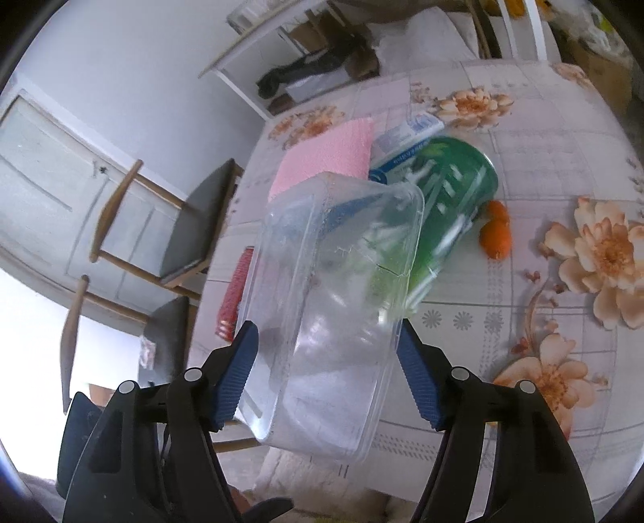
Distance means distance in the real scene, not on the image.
Prompt: Can you estimate how far the spot at pixel [190, 87] is from the spot at pixel [362, 152]?
Response: 161.4 cm

Prompt: Distance of the spot at pixel [365, 168] relative to the spot at pixel [480, 340]?
Response: 15.2 cm

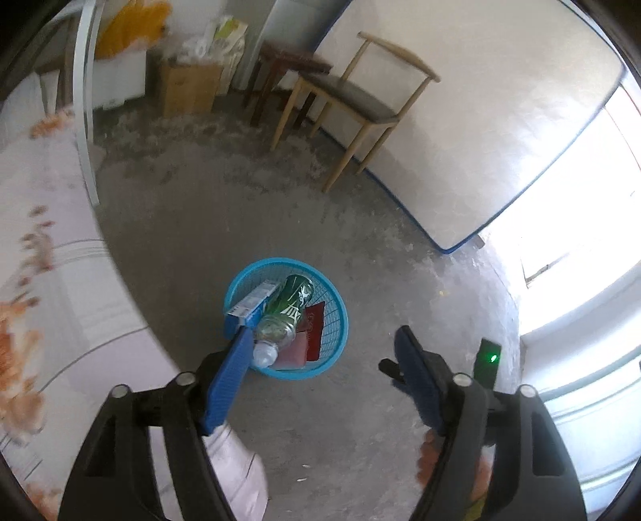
Prompt: Can you estimate how far the spot at pixel [296, 223] is from the spot at pixel [130, 234]?
Response: 60.6 cm

Prompt: Distance of the spot at pixel [255, 168] relative to the spot at pixel [411, 191]?
Response: 85.1 cm

